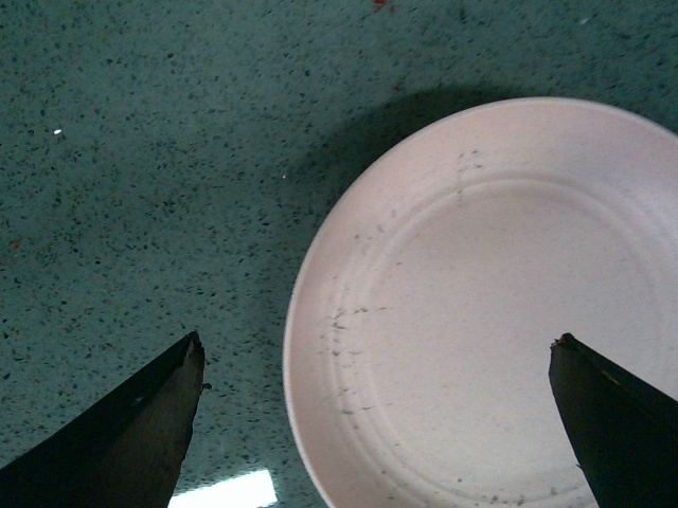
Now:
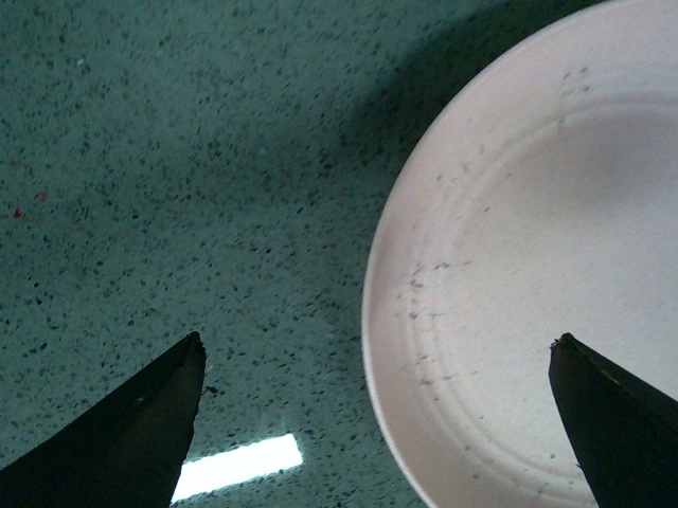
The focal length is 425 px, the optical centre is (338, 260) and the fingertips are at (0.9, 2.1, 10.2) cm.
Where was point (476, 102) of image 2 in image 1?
[386, 174]
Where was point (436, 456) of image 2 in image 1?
[354, 479]
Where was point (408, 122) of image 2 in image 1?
[334, 188]
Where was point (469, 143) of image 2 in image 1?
[382, 208]
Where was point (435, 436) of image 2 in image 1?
[354, 461]
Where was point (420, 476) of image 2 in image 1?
[334, 497]
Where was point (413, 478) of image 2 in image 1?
[330, 501]
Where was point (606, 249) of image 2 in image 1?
[499, 298]
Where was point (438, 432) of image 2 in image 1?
[356, 457]
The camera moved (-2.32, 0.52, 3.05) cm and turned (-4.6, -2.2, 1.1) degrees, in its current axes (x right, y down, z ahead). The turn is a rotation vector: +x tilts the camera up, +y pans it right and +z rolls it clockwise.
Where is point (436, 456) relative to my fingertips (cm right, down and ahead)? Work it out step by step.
Match in image 1: (354, 479)
Lens distortion: small
With the camera's turn undone = (354, 479) rotated by (4.6, 2.2, -1.1) degrees = (373, 437)
Disparity in x = 373 - 436 = -63 px
Pixels from centre = 373 - 338 = 35 px
Depth = (focal length * move right - pixels from centre * move ahead) / disparity = (425 * (-2.32) - 35 * 3.05) / (-63) = (-986 - 106.75) / (-63) = -1092.75 / (-63) = 17.3 cm
Right of the camera: about 4.1 cm
Down from the camera: about 8.1 cm
From the fingertips = (right, down, depth) - fingertips = (4.1, 8.1, 17.3) - (0.9, 2.1, 10.2) = (3.2, 6.0, 7.1) cm
If I closed now, would that point be between the fingertips? no
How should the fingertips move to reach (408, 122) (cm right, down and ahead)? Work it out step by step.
Match in image 1: (334, 188)
Lens distortion: small
With the camera's turn undone = (334, 188) rotated by (4.6, 2.2, -1.1) degrees = (349, 152)
Disparity in x = 349 - 408 = -59 px
Pixels from centre = 349 - 338 = 11 px
Depth = (focal length * move right - pixels from centre * move ahead) / disparity = (425 * (-2.32) - 11 * 3.05) / (-59) = (-986 - 33.55) / (-59) = -1019.55 / (-59) = 17.3 cm
Right of the camera = (x - centre x) * depth / focal length = (408 - 338) * 17.3 / 425 = 2.8 cm
Down from the camera = (y - centre y) * depth / focal length = (122 - 260) * 17.3 / 425 = -5.6 cm
From the fingertips = (right, down, depth) - fingertips = (2.8, -5.6, 17.3) - (0.9, 2.1, 10.2) = (1.9, -7.7, 7.1) cm
If I closed now, would that point be between the fingertips? no
